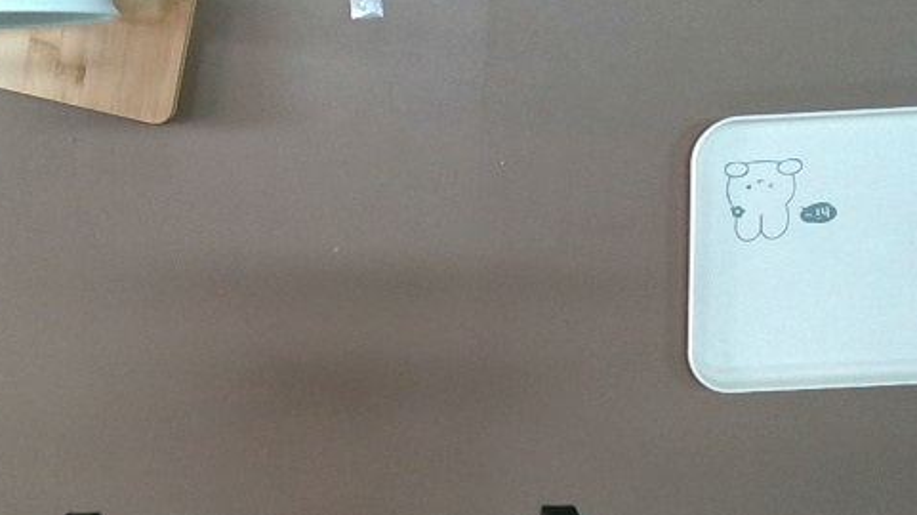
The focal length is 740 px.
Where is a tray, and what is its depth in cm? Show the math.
Position in the image: (835, 218)
Opposite edges: (833, 113), (833, 386)
Size in the image = 386 − 113 = 273 px
True size ≈ 21.8 cm
Distance = focal length × true size ÷ size in the image = 740 × 21.8 ÷ 273 = 59.1 cm
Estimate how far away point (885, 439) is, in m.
0.603
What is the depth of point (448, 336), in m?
0.599
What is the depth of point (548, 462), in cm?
61.4
